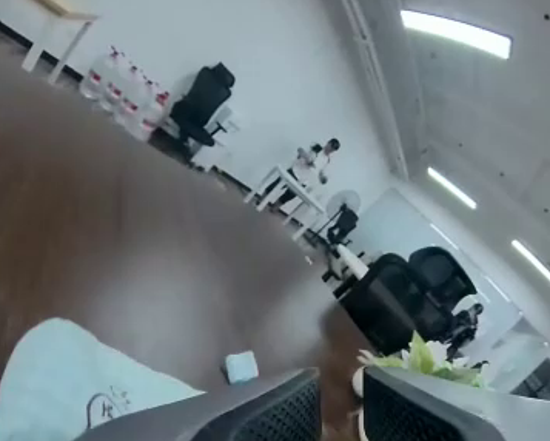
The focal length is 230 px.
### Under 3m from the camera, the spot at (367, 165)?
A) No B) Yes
A

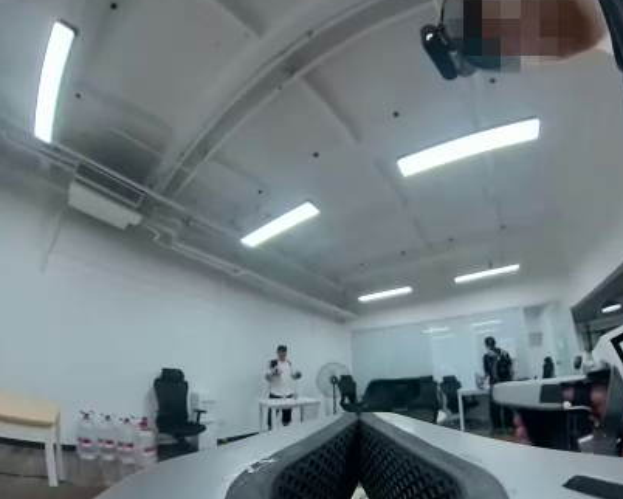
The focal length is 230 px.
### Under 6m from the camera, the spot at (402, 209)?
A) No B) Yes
B

